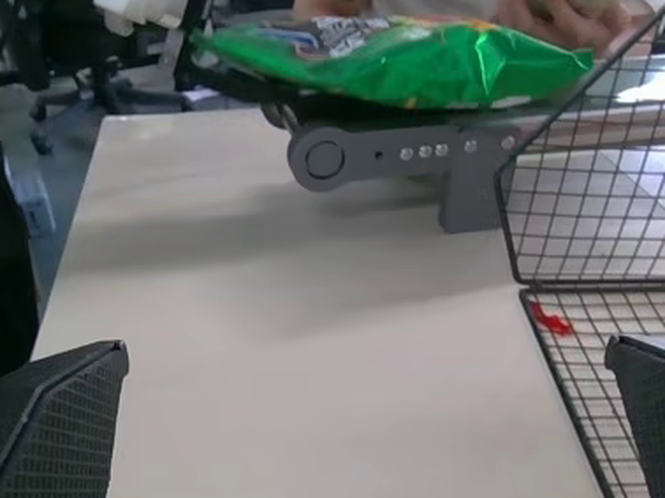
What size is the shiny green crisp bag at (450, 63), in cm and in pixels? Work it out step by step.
Actual size ≈ 20.3 cm
Edge pixels: (231, 63), (591, 63)
Size in the image = 591 − 231 = 360 px
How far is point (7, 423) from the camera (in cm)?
7.0
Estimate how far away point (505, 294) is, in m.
0.381
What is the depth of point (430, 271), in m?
0.401
